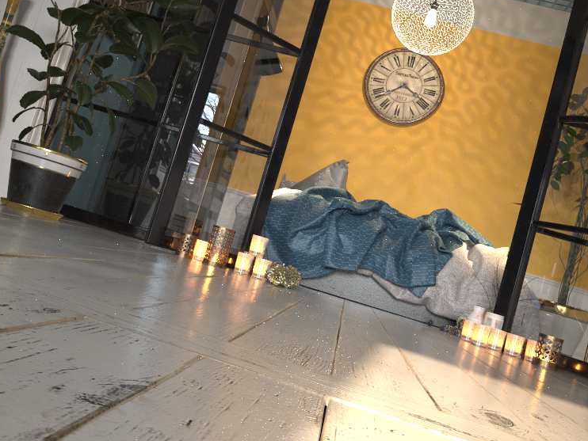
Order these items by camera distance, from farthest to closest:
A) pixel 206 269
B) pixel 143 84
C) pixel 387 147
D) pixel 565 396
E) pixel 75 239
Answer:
pixel 387 147 > pixel 143 84 > pixel 206 269 > pixel 75 239 > pixel 565 396

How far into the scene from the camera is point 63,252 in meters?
1.69

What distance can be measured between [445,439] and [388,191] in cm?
561

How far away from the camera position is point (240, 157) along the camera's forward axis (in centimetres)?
359

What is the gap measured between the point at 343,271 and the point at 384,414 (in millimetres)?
3350

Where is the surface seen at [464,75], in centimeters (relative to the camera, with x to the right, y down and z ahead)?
(155, -132, 639)

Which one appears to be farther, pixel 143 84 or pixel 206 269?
pixel 143 84

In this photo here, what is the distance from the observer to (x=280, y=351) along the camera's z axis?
1.12 meters

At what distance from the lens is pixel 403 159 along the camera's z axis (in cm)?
637

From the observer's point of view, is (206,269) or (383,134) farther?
(383,134)

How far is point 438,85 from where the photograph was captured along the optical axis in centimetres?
636

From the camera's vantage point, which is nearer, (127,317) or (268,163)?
(127,317)

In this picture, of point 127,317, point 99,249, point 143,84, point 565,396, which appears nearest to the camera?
point 127,317

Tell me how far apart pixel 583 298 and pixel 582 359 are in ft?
0.89

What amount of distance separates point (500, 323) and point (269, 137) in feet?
4.84

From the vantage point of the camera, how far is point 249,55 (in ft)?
11.6

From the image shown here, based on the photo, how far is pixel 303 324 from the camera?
5.65 feet

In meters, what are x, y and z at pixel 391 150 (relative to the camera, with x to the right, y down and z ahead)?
(0.88, -0.64, 6.39)

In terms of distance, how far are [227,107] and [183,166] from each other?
39cm

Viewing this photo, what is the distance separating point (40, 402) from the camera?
1.60 ft

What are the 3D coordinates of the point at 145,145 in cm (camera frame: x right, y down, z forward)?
(-82, -42, 383)

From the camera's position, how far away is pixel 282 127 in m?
3.72

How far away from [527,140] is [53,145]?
13.8 ft
